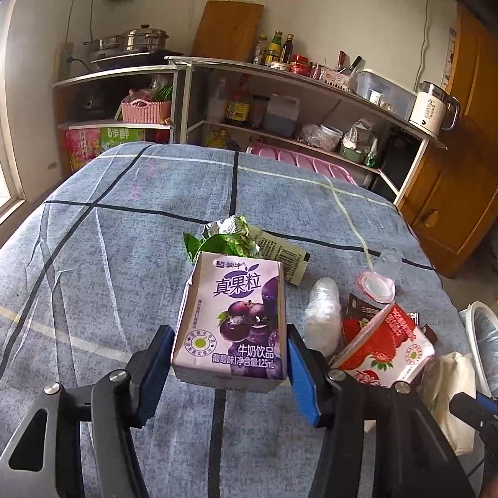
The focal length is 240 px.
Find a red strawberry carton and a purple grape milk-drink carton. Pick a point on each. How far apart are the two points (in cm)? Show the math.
Red strawberry carton: at (389, 351), depth ≈ 11.4 cm
Purple grape milk-drink carton: at (230, 343), depth ≈ 10.0 cm
Gap across the image ≈ 10.0 cm
Depth gap = 11.4 - 10.0 = 1.4 cm
Distance = sqrt(gap across the image^2 + depth gap^2) = sqrt(10.0^2 + 1.4^2) = 10.1 cm
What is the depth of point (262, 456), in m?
0.107
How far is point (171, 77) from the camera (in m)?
0.688
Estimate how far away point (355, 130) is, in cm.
85.5
